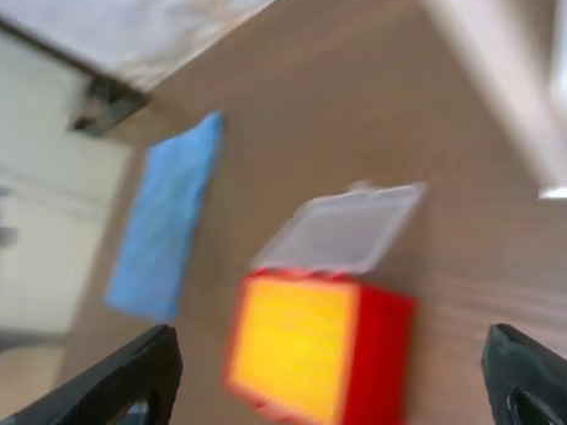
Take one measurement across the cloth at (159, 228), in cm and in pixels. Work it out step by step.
Real size ≈ 31.5 cm
Opposite edges: (137, 316), (185, 132)
Size in pixels = √((185 − 137)² + (316 − 132)²) = 190 px
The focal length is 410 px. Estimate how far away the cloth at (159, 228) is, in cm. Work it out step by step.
Depth = focal length × real size ÷ size in pixels = 410 × 31.5 ÷ 190 = 68.0 cm
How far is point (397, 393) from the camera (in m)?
0.253
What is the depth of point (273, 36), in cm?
57.4
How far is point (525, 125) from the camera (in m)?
0.181
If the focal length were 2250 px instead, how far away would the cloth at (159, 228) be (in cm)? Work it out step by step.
Depth = focal length × real size ÷ size in pixels = 2250 × 31.5 ÷ 190 = 373.0 cm
